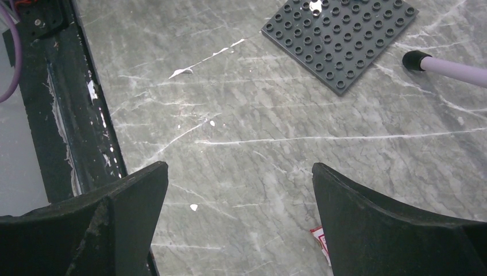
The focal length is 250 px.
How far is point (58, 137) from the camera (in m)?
0.35
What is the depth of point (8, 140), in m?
0.37
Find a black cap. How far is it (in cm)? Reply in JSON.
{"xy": [413, 57], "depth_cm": 26.3}
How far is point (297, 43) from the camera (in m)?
0.30
